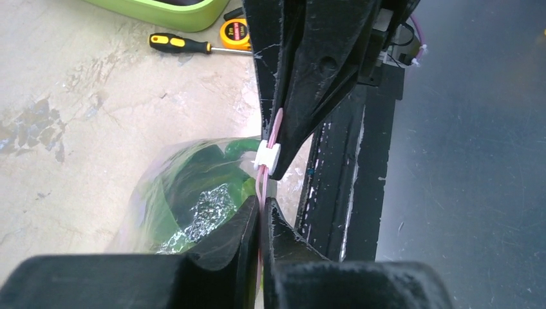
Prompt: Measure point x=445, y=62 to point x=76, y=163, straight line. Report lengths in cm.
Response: roughly 64.3 cm

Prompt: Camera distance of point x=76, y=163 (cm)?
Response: roughly 41.7 cm

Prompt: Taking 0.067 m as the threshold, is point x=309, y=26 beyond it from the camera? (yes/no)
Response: yes

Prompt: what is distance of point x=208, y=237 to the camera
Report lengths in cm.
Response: roughly 8.7 cm

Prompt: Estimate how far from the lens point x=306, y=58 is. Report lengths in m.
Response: roughly 0.113 m

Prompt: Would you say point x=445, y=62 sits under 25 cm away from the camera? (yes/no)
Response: no

